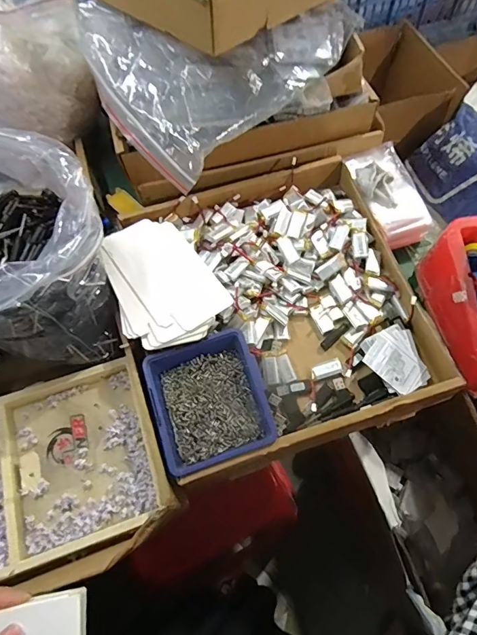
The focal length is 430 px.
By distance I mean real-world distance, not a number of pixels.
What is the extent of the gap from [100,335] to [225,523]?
1.466ft

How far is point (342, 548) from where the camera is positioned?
3.805 ft

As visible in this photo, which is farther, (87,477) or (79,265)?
(87,477)

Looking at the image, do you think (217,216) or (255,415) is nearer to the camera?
(255,415)

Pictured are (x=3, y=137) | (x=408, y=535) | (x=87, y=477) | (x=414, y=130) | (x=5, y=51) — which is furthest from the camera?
(x=414, y=130)

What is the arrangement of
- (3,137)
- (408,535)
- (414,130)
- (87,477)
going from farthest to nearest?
(414,130), (408,535), (87,477), (3,137)

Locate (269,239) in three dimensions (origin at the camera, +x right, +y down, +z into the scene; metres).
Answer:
(0.044, -0.108, 0.589)

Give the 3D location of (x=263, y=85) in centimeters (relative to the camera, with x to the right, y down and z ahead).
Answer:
(3.3, -29.2, 53.9)

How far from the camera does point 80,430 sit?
535mm

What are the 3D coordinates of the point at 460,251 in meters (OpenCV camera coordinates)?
(0.271, -0.080, 0.500)

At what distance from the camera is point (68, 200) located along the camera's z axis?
18.25 inches

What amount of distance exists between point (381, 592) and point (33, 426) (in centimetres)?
97.4

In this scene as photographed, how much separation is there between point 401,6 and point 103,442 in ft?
4.750

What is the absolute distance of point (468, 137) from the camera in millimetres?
1080

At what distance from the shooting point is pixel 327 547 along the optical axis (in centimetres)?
117.7

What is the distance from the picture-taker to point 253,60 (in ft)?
1.784

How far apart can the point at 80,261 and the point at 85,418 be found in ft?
0.660

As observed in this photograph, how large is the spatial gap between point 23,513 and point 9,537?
0.084ft

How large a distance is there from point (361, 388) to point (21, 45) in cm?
60.9

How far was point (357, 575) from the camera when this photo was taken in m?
1.103

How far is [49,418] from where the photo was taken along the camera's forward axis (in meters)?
0.545

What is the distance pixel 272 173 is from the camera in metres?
0.638

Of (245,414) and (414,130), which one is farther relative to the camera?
(414,130)
